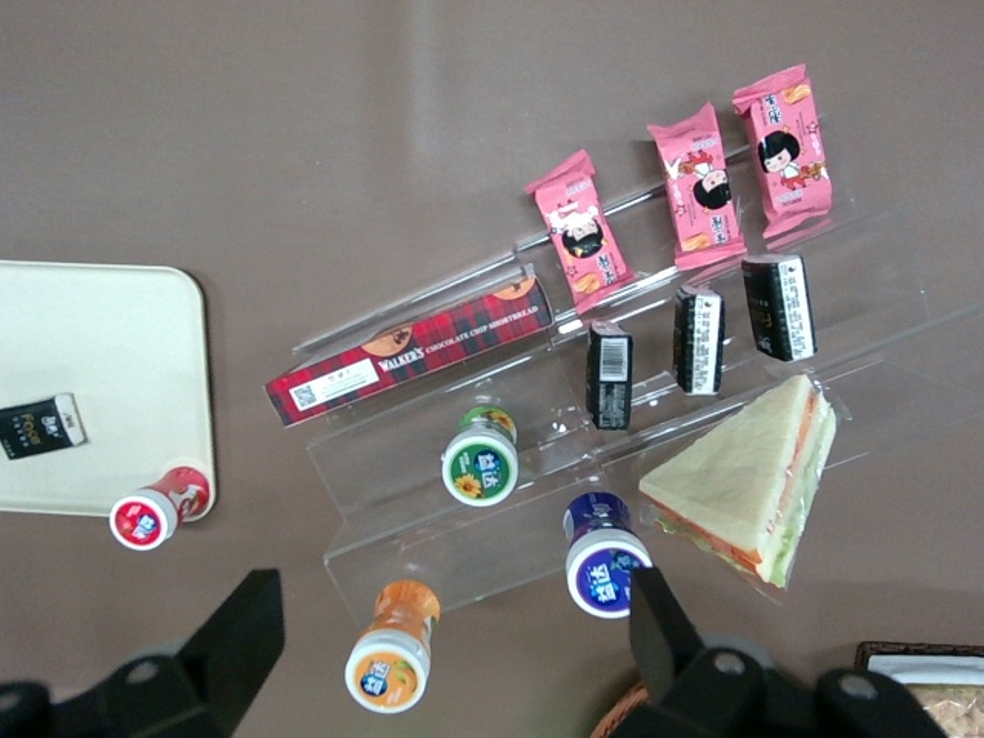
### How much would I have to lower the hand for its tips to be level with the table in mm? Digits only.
430

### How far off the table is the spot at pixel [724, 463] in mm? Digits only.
192

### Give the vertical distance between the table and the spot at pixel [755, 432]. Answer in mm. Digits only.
184

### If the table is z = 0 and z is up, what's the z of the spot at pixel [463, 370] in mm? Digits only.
20

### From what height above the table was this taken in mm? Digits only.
570

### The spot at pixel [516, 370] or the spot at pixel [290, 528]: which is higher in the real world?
spot at pixel [516, 370]

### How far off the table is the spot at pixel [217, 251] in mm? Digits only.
0

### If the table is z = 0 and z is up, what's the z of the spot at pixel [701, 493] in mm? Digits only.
205

